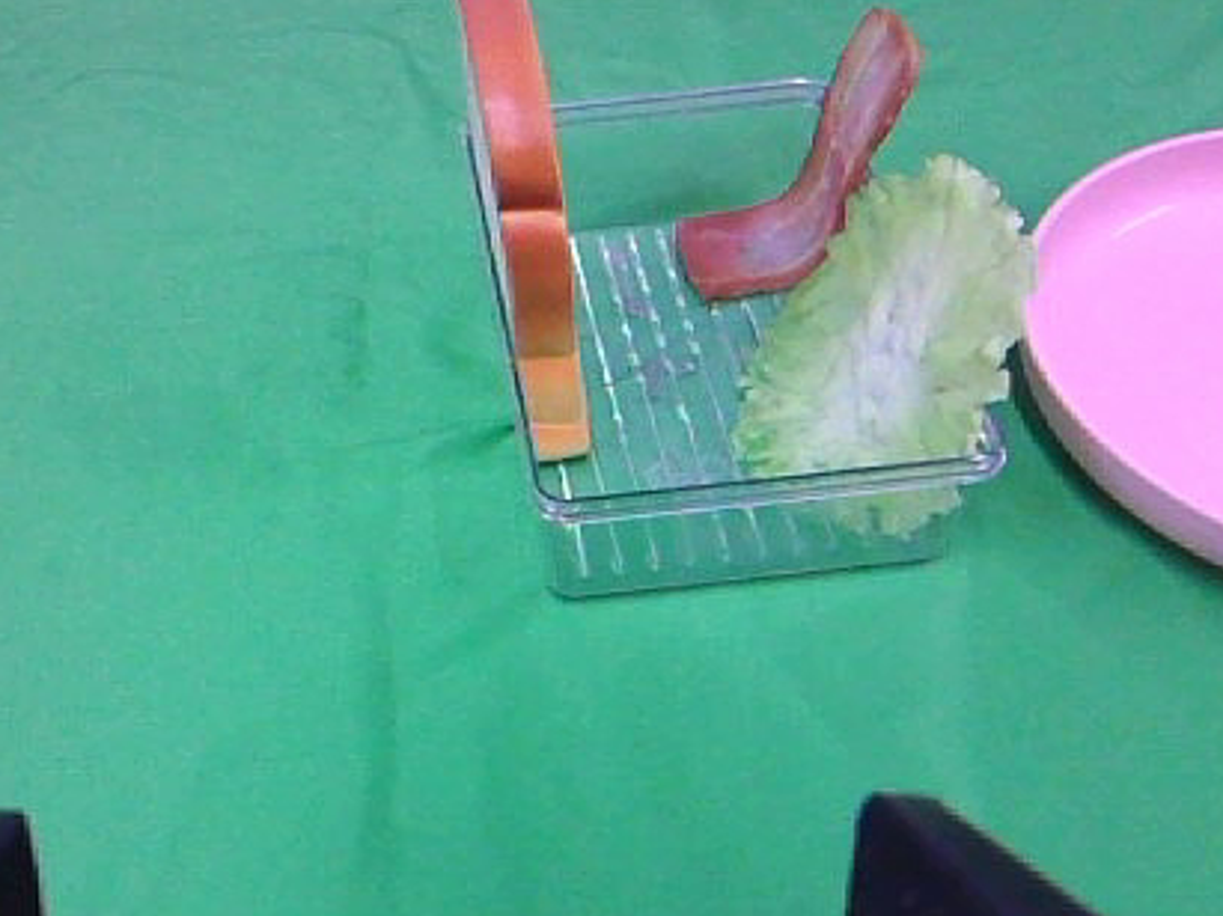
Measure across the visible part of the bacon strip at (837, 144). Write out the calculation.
Actual size ≈ 10.7 cm
Edges: (703, 295), (920, 51)
Size in pixels = sqrt((920 - 703)^2 + (295 - 51)^2) = 327 px
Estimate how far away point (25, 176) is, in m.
0.594
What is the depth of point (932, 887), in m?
0.102
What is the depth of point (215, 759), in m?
0.415
